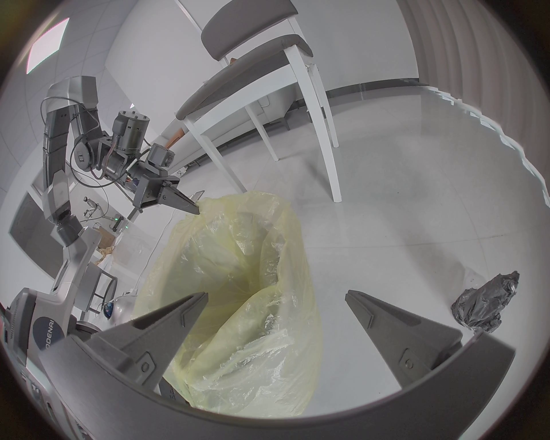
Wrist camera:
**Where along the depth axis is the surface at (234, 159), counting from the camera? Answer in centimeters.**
119.9 cm.

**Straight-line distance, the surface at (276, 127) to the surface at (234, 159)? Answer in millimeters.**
525 mm.

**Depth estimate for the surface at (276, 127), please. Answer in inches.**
50.4 in.

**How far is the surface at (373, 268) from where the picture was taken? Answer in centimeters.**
29.3 cm.

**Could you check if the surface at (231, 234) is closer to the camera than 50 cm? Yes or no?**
Yes.

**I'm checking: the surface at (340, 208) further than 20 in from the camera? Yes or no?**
No.

